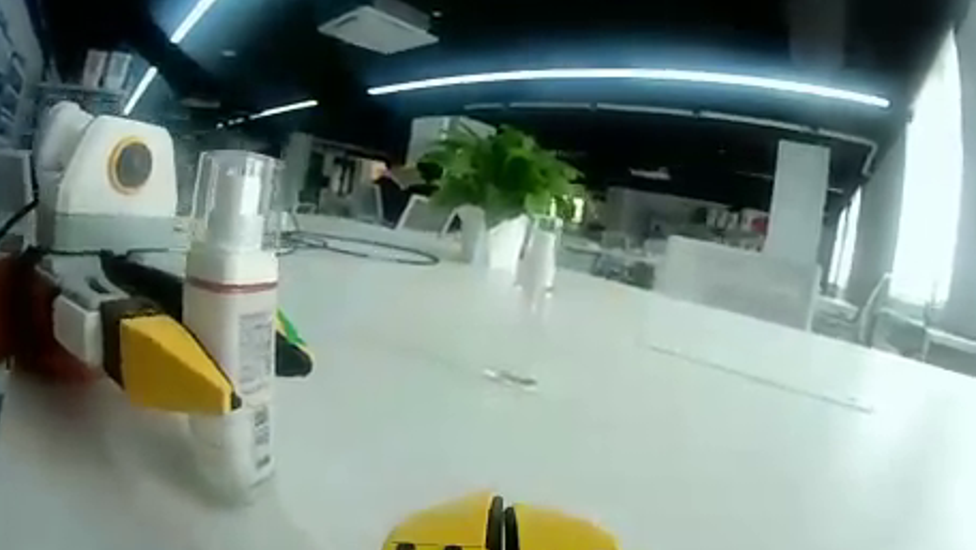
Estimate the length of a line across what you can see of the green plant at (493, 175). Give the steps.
Real size ≈ 30.5 cm
Opposite edges: (439, 175), (578, 175)
Size in pixels = 578 - 439 = 139 px
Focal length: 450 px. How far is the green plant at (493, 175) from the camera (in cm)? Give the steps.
Distance from the camera = focal length * real size / size in pixels = 450 * 30.5 / 139 = 98.7 cm
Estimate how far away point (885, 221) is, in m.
3.361
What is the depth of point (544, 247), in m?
0.318
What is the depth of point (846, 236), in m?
4.347
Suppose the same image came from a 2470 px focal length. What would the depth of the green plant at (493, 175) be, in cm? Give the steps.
Distance from the camera = focal length * real size / size in pixels = 2470 * 30.5 / 139 = 542.0 cm
